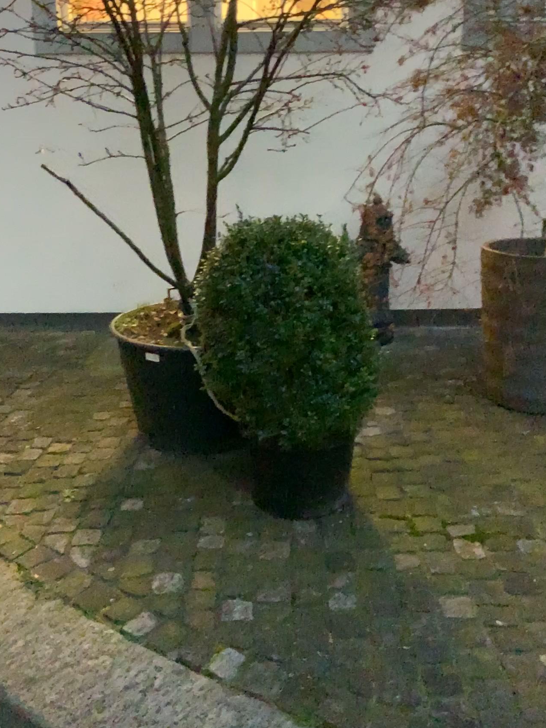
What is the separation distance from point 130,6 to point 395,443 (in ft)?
6.34

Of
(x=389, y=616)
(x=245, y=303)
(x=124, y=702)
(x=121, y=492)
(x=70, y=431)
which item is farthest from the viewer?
(x=70, y=431)

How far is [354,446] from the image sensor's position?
113 inches

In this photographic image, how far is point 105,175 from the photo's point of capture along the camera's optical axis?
14.1ft

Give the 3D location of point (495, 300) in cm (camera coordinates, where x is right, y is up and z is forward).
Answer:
(95, 27, 289)

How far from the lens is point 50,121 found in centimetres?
417

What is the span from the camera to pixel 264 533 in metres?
2.26

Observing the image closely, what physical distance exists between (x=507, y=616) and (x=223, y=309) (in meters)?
1.20

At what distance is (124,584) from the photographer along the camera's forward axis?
6.67 ft

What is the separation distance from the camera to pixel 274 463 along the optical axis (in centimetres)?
230

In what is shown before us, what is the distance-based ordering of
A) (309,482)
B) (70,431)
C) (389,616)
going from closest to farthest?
(389,616), (309,482), (70,431)

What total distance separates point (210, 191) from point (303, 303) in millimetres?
687

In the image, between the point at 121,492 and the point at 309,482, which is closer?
the point at 309,482

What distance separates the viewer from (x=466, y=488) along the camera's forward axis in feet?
8.29

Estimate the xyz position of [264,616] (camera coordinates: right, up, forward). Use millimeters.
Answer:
(-22, -694, 1888)

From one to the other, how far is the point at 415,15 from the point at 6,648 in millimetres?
2487

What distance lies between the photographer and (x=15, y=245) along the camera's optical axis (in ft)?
14.6

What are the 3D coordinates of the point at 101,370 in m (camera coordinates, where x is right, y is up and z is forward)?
(-0.96, -0.04, 3.81)

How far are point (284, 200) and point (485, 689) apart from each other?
322cm

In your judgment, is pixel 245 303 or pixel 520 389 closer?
pixel 245 303

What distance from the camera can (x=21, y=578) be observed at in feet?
6.82

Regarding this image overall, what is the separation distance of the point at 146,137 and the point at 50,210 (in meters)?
2.37

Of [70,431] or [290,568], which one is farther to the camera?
[70,431]
